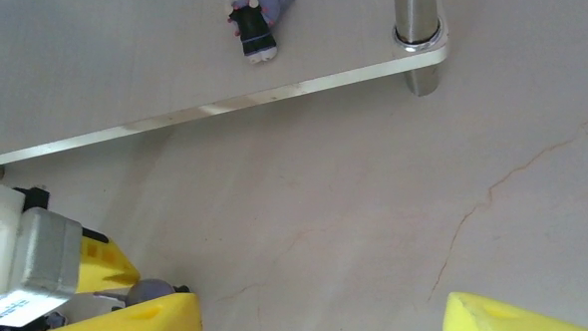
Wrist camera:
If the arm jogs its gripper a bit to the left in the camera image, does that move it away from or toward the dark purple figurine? toward
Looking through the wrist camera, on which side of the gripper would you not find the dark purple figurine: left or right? right
